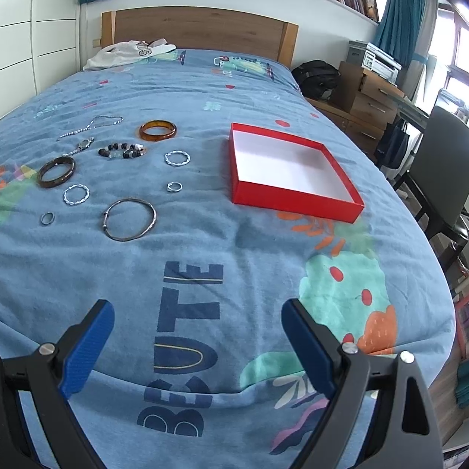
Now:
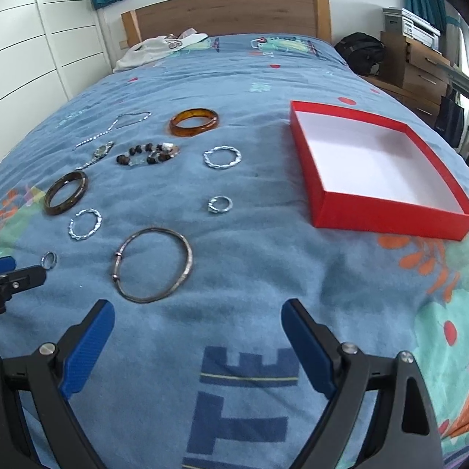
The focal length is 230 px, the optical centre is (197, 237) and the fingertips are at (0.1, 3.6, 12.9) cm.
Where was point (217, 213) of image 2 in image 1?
[172, 191]
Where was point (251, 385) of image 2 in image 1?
[194, 283]
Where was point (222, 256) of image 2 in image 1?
[174, 215]
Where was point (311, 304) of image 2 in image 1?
[230, 246]
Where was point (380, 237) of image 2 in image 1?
[278, 212]
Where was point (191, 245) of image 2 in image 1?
[155, 209]
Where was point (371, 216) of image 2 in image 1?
[270, 197]
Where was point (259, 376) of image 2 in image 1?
[199, 278]
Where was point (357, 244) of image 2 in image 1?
[260, 214]
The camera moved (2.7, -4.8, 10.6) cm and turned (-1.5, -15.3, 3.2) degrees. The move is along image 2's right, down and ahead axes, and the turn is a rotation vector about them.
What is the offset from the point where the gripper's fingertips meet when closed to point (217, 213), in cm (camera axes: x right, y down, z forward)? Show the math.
Match in image 1: (172, 191)
Lens distortion: small
Corrected for the turn = (172, 191) rotated by (1.5, 15.3, -3.2) degrees = (231, 184)
Shift in y = 184 - 213 = -29 px
Pixels from centre = 184 - 237 = -53 px
Depth = (focal length × move down - pixels from centre × move ahead) / shift = (230 × (-4.8) - (-53) × 10.6) / (-29) = (-1104 - (-561.8)) / (-29) = -542.2 / (-29) = 18.7 cm
Right of the camera = (x - centre x) × depth / focal length = (217 - 197) × 18.7 / 230 = 1.6 cm
Down from the camera = (y - centre y) × depth / focal length = (213 - 237) × 18.7 / 230 = -2.0 cm
Offset = (right, down, depth) - fingertips = (1.6, -2.0, 18.7) - (0.1, 3.6, 12.9) = (1.5, -5.6, 5.8) cm
Between the fingers? no
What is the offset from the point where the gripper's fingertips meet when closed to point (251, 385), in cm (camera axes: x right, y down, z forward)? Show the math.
Match in image 1: (194, 283)
Lens distortion: too large to triangulate
Depth ≈ 11.2 cm
Right of the camera ≈ 3.2 cm
Down from the camera ≈ 8.7 cm
Offset = (right, down, depth) - fingertips = (3.2, 8.7, 11.2) - (0.1, 3.6, 12.9) = (3.1, 5.1, -1.7) cm
Between the fingers? no
